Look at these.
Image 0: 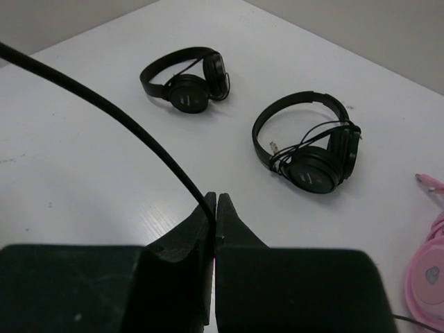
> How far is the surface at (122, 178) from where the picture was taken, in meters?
about 0.402 meters
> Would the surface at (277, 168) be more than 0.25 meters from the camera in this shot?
yes
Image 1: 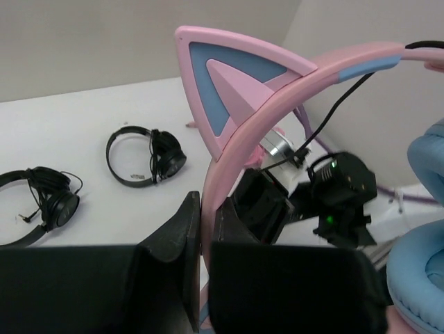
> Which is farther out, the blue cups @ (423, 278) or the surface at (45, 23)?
the surface at (45, 23)
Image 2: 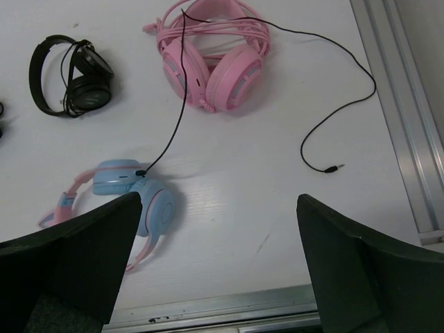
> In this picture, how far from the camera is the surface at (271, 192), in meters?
about 0.438 meters
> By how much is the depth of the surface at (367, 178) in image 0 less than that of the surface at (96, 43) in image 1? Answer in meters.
0.249 meters
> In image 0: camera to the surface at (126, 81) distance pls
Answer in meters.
about 0.528 meters
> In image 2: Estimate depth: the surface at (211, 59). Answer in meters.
about 0.461 meters
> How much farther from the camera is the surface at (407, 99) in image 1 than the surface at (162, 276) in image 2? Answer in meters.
0.251 meters
